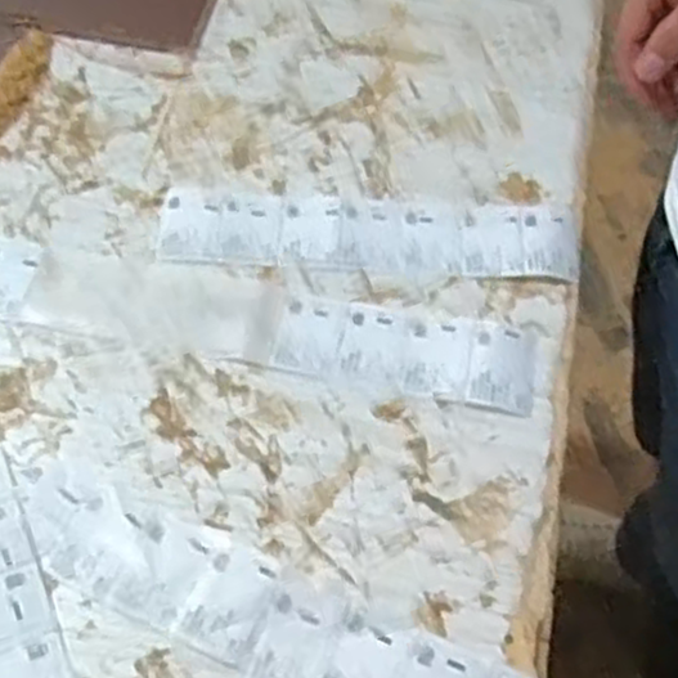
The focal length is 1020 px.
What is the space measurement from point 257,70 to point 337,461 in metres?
0.34

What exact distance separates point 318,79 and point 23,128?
226 mm

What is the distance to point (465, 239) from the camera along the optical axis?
0.71 meters

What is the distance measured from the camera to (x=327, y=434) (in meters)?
0.63

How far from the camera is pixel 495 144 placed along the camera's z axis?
2.489 feet

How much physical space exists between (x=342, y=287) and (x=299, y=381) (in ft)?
0.25

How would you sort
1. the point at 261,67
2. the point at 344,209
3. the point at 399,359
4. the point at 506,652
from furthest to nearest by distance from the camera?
the point at 261,67
the point at 344,209
the point at 399,359
the point at 506,652

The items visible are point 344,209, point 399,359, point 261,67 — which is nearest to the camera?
point 399,359

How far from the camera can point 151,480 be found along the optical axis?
61.2 centimetres

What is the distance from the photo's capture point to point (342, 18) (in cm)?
83.2

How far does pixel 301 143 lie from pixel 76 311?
0.21 metres

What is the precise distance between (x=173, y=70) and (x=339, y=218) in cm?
19.8

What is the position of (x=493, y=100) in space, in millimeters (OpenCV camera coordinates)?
(120, -185, 782)

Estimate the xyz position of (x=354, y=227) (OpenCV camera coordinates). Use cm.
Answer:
(1.1, -7.9, 71.5)

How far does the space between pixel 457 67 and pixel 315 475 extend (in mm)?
366

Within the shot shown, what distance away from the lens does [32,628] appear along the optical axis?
0.56 m

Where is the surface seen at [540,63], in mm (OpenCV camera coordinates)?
(161, -219, 800)

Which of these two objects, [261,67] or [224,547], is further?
[261,67]

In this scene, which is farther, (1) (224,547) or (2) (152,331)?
(2) (152,331)

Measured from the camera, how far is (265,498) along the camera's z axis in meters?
0.61

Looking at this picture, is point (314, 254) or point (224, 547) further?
point (314, 254)

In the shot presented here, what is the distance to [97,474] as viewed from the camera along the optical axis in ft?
2.01

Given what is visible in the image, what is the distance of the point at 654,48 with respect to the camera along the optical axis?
0.70 m
